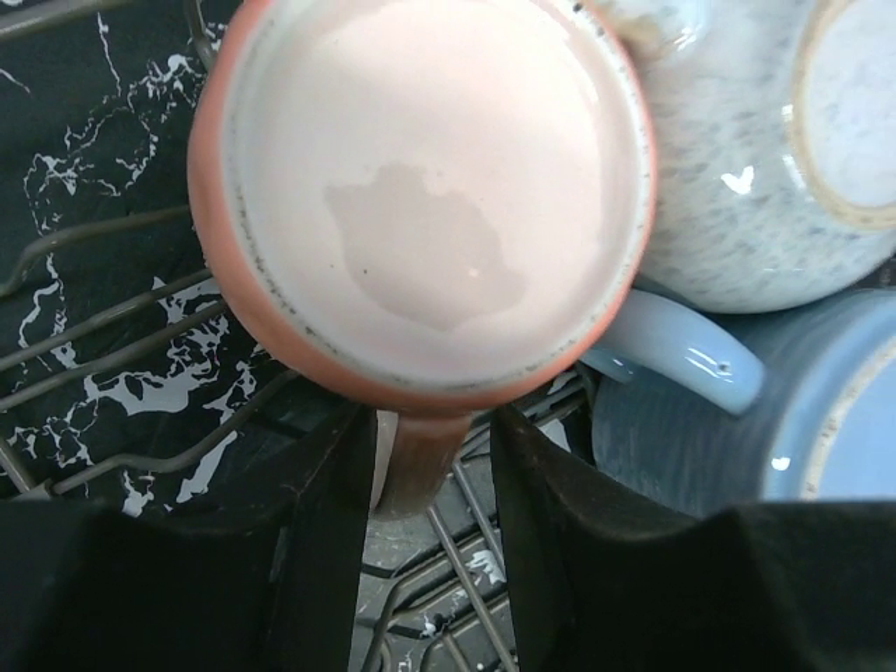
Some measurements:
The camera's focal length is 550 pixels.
1. Suppose a robot drags the cup a little to the left. Relative to the image, is that away from the centre or toward the centre?
toward the centre
2. If a strip of tape covers one side edge of the picture far enough to hide the cup but not the pink mug, which edge is it on: right or left?
right
3. If the photo were read like a map with north at the top, which of the pink mug or the cup would be further north?
the pink mug
